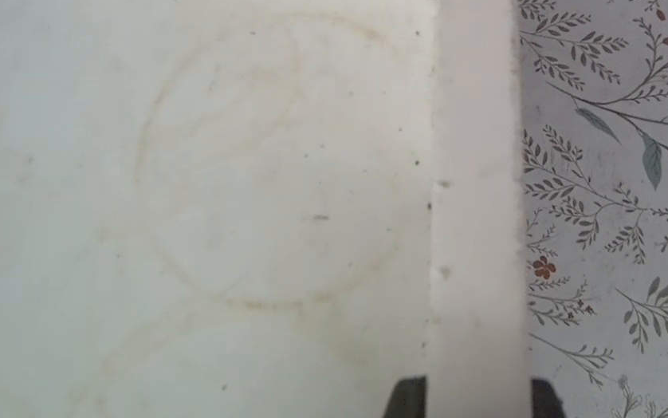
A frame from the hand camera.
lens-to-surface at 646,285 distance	34.1 centimetres
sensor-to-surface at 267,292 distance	13.2 centimetres
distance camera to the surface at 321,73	13.8 centimetres
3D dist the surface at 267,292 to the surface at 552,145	30.1 centimetres
